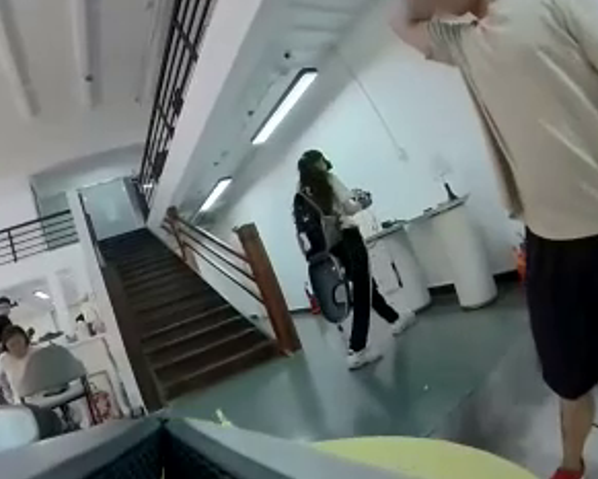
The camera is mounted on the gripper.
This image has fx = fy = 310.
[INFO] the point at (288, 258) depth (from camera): 457 cm
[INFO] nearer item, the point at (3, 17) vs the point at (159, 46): the point at (3, 17)
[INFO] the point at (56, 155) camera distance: 537 cm
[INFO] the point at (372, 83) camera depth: 282 cm
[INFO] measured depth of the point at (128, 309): 214 cm
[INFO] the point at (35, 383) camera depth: 121 cm
